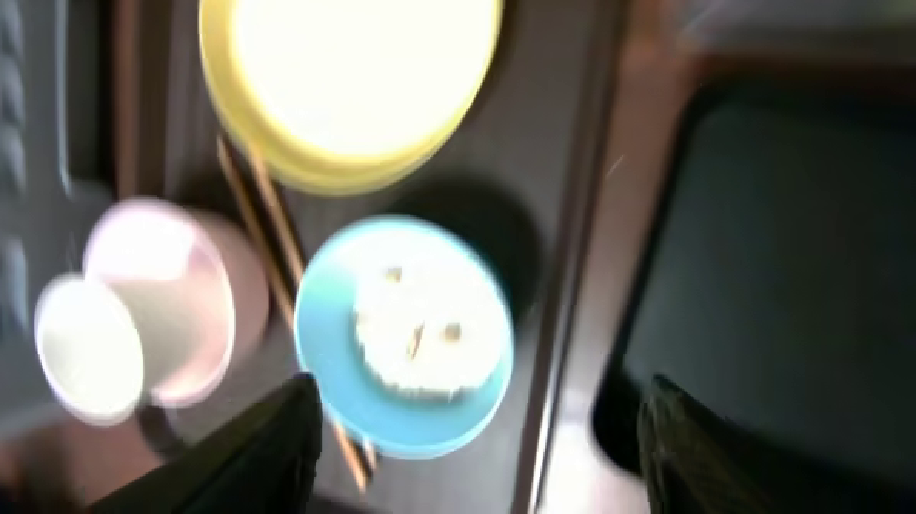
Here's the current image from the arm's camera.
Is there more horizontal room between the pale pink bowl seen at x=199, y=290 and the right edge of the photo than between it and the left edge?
yes
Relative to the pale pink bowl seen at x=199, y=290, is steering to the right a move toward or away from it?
away from
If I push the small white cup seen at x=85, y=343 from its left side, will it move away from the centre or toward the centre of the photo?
toward the centre
